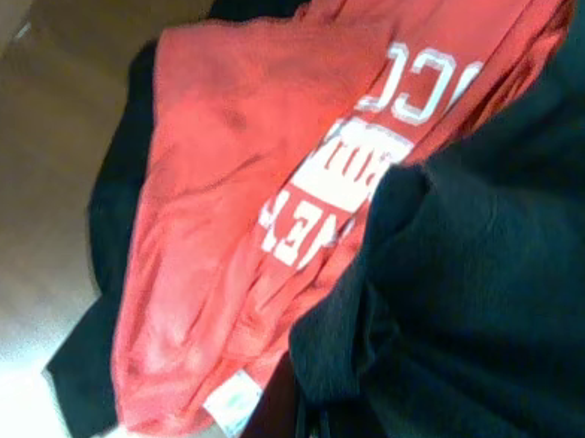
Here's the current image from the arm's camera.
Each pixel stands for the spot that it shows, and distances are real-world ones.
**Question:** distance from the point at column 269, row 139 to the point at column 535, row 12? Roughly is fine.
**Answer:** 8 inches

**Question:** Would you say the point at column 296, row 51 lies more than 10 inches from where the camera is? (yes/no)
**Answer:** yes

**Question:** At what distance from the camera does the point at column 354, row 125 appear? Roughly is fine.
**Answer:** 13 inches

